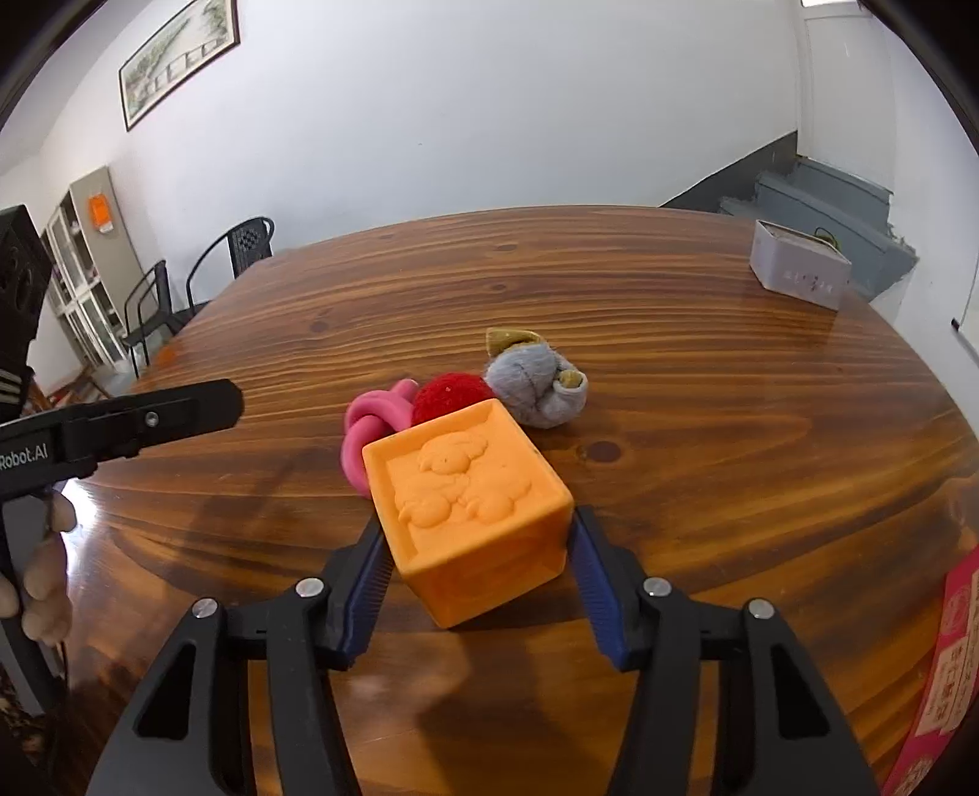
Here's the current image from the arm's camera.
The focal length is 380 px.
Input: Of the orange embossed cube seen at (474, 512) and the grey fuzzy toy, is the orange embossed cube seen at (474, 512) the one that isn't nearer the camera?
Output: No.
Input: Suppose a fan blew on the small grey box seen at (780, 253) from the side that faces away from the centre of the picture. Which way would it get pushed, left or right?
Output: Left.
